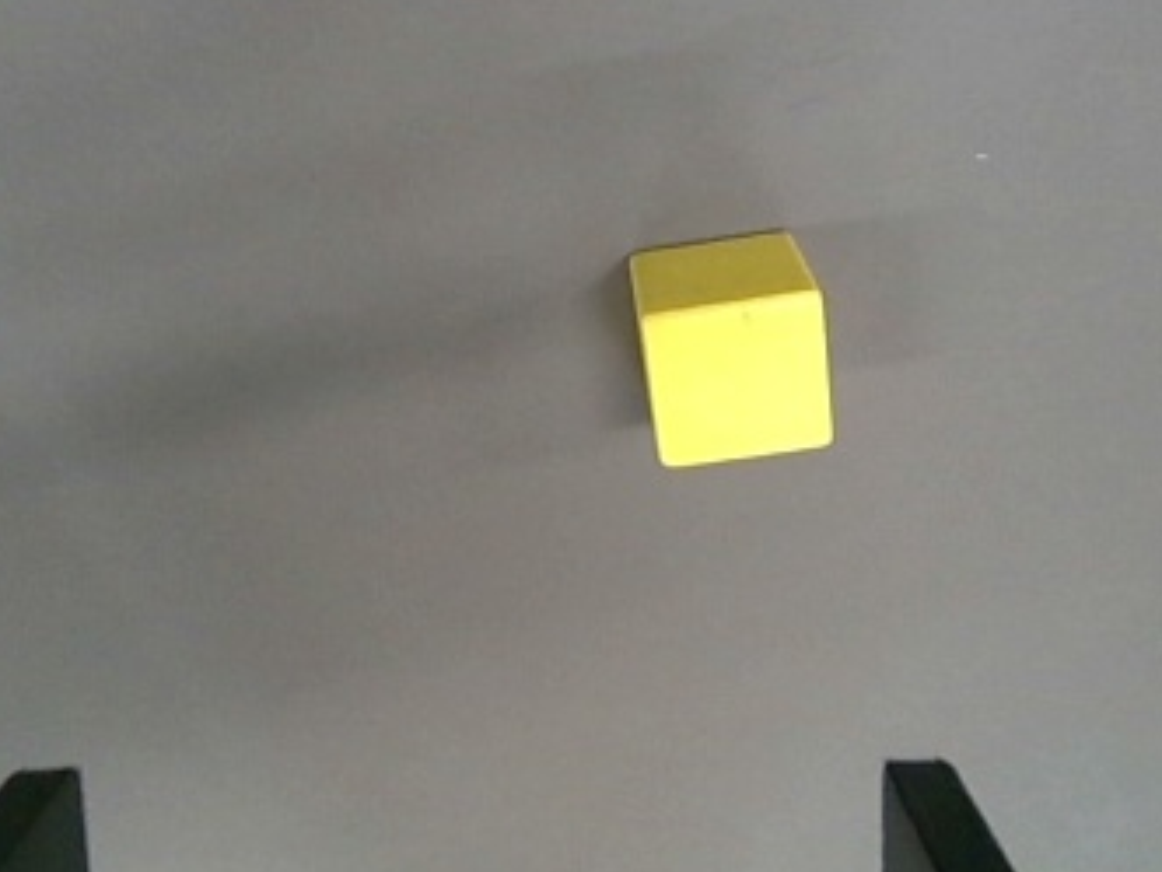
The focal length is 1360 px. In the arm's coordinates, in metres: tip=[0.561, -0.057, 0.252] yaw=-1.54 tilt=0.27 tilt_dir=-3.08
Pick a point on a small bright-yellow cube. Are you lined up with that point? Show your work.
Small bright-yellow cube: at (733, 306)
Where the gripper would land: (520, 170)
Gap right in the image ≈ 0.058 m
Gap up in the image ≈ -0.026 m
Image right, in the arm's axes = (cos(yaw), sin(yaw)) = (cos(-1.54), sin(-1.54)) = (0.031, -1.000)
Image up, in the arm's axes = (-sin(yaw), cos(yaw)) = (1.000, 0.031)
Move = gap right · image right + gap up · image up = 0.058 · (0.031, -1.000) + (-0.026) · (1.000, 0.031) = (-0.024, -0.059) m
Goal = tip + move = (0.561, -0.057) + (-0.024, -0.059) = (0.537, -0.116) m
Distance to move = √((-0.024)² + (-0.059)²) = 0.064 m
Lined up (within 0.02 m)? 0.064 ≥ 0.02, so no
